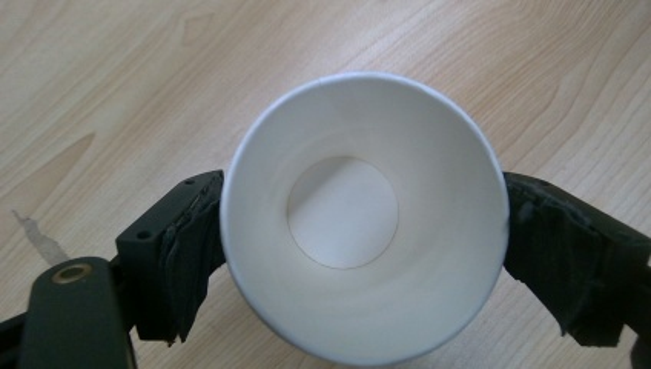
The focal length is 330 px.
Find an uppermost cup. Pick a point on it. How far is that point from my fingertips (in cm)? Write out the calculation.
Where the fingertips would meet: at (353, 206), depth: about 11.4 cm
Uppermost cup: at (364, 211), depth: about 15.5 cm
Forward = object depth - fingertip depth = 15.5 - 11.4 = 4.1 cm
Right of the fingertips: about 0.9 cm
Down from the fingertips: about 0.5 cm
Total distance = sqrt(forward^2 + right^2 + down^2) = sqrt(4.1^2 + 0.9^2 + 0.5^2) = 4.2 cm
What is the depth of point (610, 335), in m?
0.067
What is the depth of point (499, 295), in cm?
16.0
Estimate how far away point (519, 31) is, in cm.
17.0
